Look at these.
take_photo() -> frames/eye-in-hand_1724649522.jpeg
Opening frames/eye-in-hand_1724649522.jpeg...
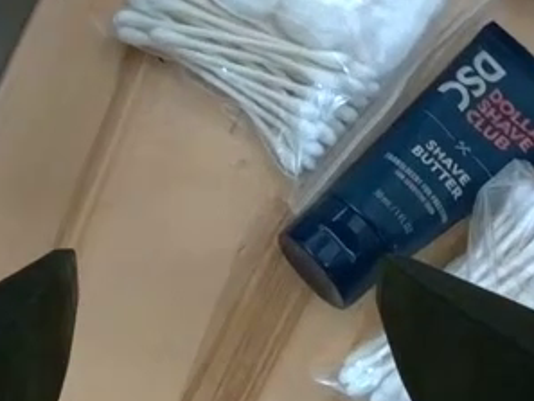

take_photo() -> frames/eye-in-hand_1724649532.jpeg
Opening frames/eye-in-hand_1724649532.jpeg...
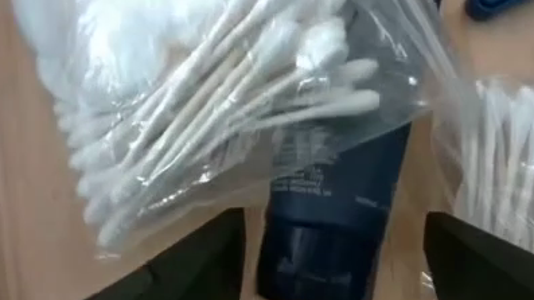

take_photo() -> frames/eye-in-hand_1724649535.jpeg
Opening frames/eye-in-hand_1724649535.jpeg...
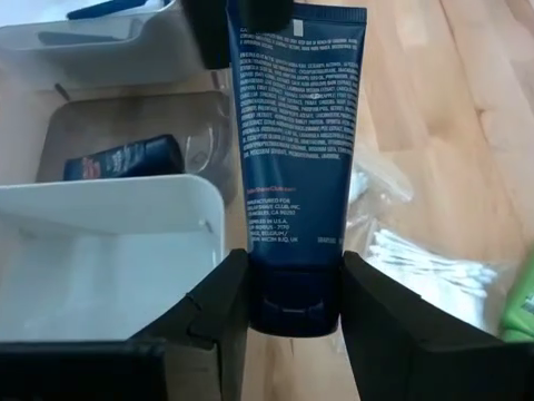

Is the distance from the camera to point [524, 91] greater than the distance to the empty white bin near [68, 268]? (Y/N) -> Y
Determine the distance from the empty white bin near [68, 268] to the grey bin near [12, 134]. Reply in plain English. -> In the real scene, the empty white bin near [68, 268] and the grey bin near [12, 134] are separated by 12.0cm, point to point.
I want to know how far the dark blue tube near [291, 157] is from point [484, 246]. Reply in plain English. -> Straight-line distance, the dark blue tube near [291, 157] to point [484, 246]: 22.9cm.
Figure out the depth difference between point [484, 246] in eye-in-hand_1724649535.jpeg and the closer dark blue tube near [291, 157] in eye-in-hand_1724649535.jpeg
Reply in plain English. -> The additional distance from the camera to point [484, 246] in eye-in-hand_1724649535.jpeg, beyond the dark blue tube near [291, 157] in eye-in-hand_1724649535.jpeg, is 16.4cm.
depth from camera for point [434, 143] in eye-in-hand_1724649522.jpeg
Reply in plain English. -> Point [434, 143] in eye-in-hand_1724649522.jpeg has a depth from the camera of 17.9cm.
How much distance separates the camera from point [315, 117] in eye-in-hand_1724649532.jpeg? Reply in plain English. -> From where the picture was taken, point [315, 117] in eye-in-hand_1724649532.jpeg is about 9.4cm away.
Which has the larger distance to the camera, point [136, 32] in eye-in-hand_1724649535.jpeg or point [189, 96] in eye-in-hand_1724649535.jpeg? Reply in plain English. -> Between point [136, 32] in eye-in-hand_1724649535.jpeg and point [189, 96] in eye-in-hand_1724649535.jpeg, the greater distance from the camera belongs to point [189, 96] in eye-in-hand_1724649535.jpeg.
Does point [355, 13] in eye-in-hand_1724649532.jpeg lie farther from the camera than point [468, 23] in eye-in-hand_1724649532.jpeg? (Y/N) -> N
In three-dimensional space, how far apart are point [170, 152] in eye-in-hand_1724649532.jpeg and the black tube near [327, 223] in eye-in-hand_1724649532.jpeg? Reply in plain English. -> The segment joining point [170, 152] in eye-in-hand_1724649532.jpeg and the black tube near [327, 223] in eye-in-hand_1724649532.jpeg has a length of 3.8cm.
